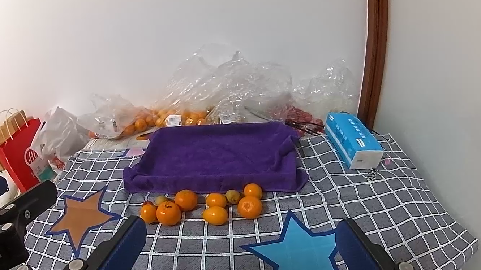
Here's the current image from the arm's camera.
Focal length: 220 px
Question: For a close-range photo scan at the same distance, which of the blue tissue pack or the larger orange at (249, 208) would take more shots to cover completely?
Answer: the blue tissue pack

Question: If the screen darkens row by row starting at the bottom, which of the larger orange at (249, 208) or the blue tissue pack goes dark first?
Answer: the larger orange

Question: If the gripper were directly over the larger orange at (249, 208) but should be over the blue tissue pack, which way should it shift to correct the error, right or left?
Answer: right

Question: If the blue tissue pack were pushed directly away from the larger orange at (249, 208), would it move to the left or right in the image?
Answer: right

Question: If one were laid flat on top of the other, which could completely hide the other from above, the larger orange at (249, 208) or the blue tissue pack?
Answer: the blue tissue pack

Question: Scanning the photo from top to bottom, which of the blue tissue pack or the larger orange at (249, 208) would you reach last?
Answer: the larger orange

